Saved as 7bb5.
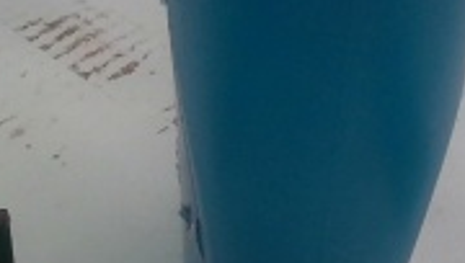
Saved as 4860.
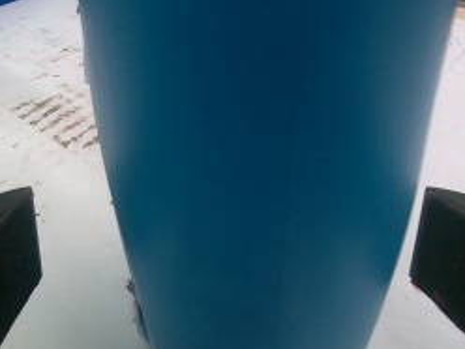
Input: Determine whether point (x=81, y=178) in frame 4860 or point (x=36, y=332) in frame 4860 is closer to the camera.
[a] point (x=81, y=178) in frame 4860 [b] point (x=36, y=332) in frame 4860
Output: b
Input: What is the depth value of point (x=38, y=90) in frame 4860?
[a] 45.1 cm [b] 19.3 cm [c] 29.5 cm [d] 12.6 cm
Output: c
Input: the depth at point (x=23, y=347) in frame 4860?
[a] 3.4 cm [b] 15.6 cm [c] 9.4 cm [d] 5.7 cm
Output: b
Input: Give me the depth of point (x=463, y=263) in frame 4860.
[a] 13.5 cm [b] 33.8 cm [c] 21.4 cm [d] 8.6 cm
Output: d
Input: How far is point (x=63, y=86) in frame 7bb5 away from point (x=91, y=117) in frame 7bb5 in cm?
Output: 2.7 cm
